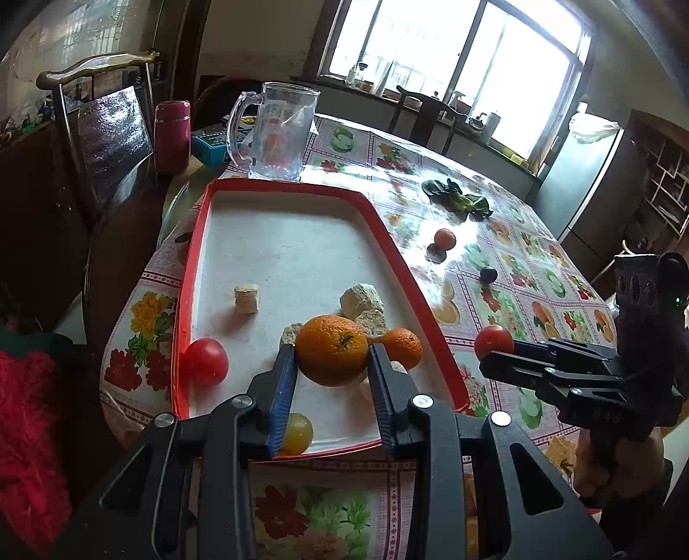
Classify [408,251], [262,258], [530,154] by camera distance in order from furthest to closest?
[530,154] → [408,251] → [262,258]

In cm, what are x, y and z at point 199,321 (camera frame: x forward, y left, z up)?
(19.3, 10.6, -3.1)

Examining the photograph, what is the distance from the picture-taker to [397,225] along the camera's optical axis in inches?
15.00

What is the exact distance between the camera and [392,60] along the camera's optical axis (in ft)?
4.01

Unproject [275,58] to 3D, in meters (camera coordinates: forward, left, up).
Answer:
(1.209, 0.354, 1.424)

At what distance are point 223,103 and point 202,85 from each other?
9.89 inches

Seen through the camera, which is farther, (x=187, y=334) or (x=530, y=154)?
(x=530, y=154)

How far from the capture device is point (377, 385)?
9.5 cm

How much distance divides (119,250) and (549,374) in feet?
1.40

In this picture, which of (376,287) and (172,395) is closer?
(172,395)

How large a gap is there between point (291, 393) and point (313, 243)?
21.5cm

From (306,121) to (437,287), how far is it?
0.28m

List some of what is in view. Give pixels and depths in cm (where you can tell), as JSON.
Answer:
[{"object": "yellow-green grape", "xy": [297, 433], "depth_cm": 13.9}, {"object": "red-rimmed tray", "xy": [191, 275], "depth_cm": 19.8}, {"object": "clear glass mug", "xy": [280, 129]}, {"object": "maroon flask", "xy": [172, 135], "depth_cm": 34.1}, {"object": "smaller orange", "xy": [405, 346], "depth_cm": 19.1}]

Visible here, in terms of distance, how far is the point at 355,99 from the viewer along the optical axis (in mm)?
1365

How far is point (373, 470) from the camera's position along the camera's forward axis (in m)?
0.15

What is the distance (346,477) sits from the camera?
0.14 metres

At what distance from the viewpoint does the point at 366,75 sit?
1331 mm

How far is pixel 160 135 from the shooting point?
33.2cm
